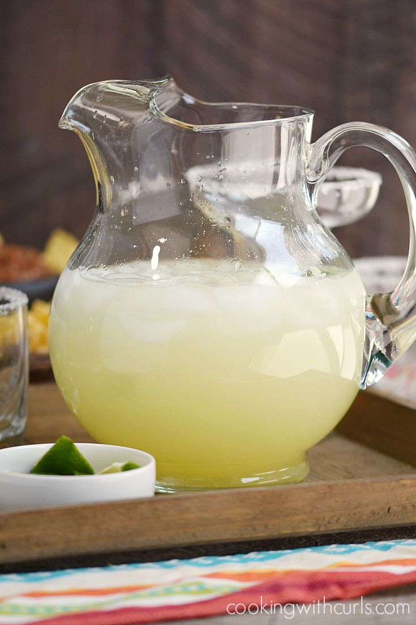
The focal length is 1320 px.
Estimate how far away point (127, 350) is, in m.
0.720
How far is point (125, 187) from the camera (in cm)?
75.5
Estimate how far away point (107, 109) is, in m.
0.749
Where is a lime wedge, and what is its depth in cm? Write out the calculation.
Position in the image: (63, 460)
Opposite edges: (36, 462), (86, 460)
Span in the image = √((86 - 36)² + (462 - 460)²) = 50 px
Real span ≈ 2.6 cm
Distance from the camera = focal length × real span / span in the image = 1320 × 2.6 / 50 = 68.6 cm
